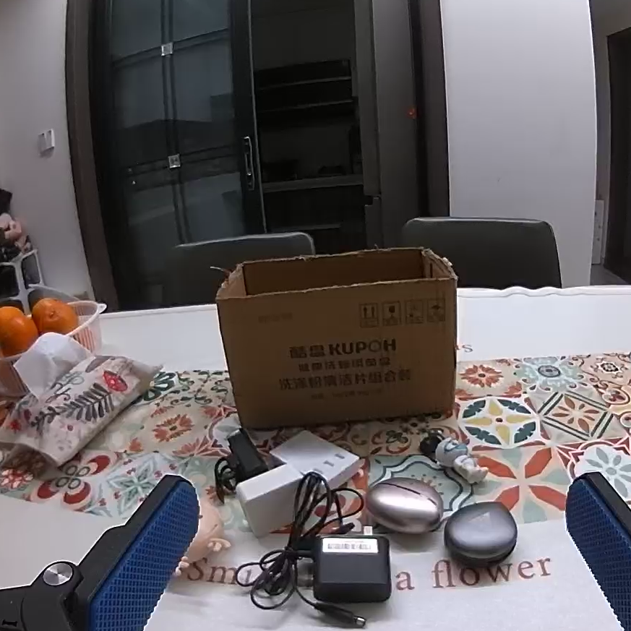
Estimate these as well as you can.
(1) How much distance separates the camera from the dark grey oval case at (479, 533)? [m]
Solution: 0.293 m.
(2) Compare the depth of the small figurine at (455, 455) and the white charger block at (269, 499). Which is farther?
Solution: The small figurine.
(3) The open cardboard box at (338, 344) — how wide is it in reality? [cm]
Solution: 22.6 cm.
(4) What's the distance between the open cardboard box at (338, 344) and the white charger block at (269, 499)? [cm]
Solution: 16.3 cm.
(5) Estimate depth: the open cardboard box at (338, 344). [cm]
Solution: 42.2 cm.
